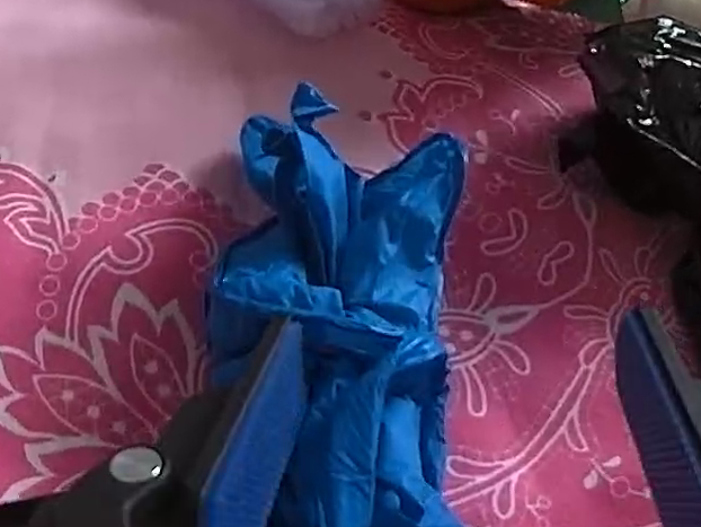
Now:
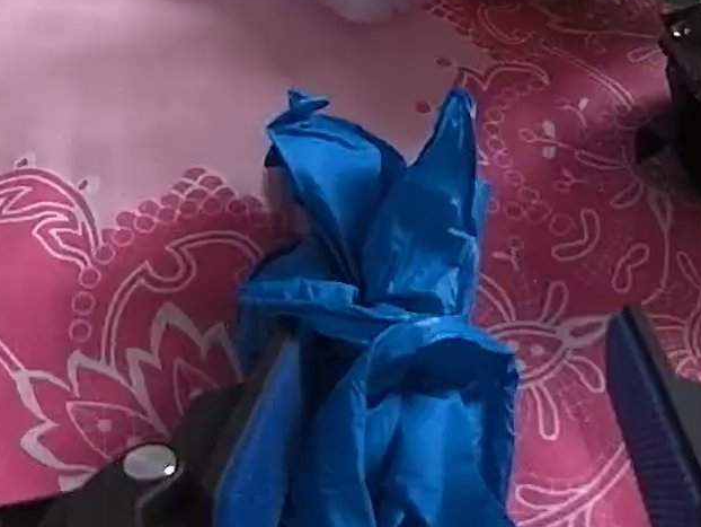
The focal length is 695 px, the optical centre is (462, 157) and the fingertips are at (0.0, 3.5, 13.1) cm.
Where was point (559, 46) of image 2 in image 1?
[494, 62]
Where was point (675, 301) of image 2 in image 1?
[598, 294]
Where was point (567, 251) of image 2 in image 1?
[495, 246]
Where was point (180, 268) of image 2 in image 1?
[139, 252]
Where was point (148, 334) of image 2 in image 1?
[108, 312]
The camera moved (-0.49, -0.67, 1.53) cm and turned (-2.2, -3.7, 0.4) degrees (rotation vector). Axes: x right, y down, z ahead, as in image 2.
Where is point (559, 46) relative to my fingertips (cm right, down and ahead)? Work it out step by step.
Match in image 1: (494, 62)
Lens distortion: too large to triangulate
Depth by eye ≈ 21.8 cm
Right of the camera = (x − centre x) × depth ÷ focal length = (559 − 462) × 21.8 ÷ 695 = 3.0 cm
Down from the camera = (y − centre y) × depth ÷ focal length = (46 − 157) × 21.8 ÷ 695 = -3.5 cm
Offset = (right, down, depth) − fingertips = (3.0, -3.5, 21.8) − (0.0, 3.5, 13.1) = (3.0, -7.0, 8.7) cm
Between the fingers? no
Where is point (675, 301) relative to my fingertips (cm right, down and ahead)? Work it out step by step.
Match in image 1: (598, 294)
Lens distortion: too large to triangulate
Depth by eye ≈ 16.6 cm
Right of the camera ≈ 5.3 cm
Down from the camera ≈ 3.6 cm
Offset = (right, down, depth) − fingertips = (5.3, 3.6, 16.6) − (0.0, 3.5, 13.1) = (5.3, 0.1, 3.5) cm
Between the fingers? no
